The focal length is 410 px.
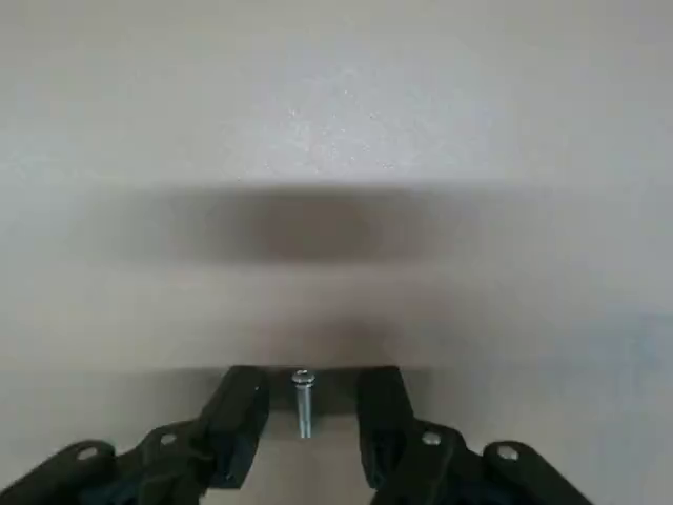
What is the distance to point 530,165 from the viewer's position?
14.9 centimetres

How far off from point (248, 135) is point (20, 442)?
0.157 m

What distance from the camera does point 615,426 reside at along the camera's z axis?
0.165 meters

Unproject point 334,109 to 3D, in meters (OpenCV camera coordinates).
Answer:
(-0.002, -0.053, 0.146)

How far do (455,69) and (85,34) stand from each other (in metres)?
0.132

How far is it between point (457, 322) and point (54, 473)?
0.131 m

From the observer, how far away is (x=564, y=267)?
0.509 ft

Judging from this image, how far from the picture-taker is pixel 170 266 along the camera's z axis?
155 millimetres

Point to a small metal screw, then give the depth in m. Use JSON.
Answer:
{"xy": [302, 401], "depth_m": 0.159}

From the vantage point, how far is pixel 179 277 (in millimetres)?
156

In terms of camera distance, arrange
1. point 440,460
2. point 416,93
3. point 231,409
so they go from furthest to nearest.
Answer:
point 416,93
point 231,409
point 440,460

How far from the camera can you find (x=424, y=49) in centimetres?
14.3

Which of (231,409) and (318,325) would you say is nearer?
(231,409)

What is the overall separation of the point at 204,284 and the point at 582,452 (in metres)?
0.168

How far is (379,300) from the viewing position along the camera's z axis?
0.157 metres

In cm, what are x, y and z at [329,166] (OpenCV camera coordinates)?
(-0.4, -3.3, 14.9)

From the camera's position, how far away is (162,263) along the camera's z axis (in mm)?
155

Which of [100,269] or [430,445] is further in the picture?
[100,269]
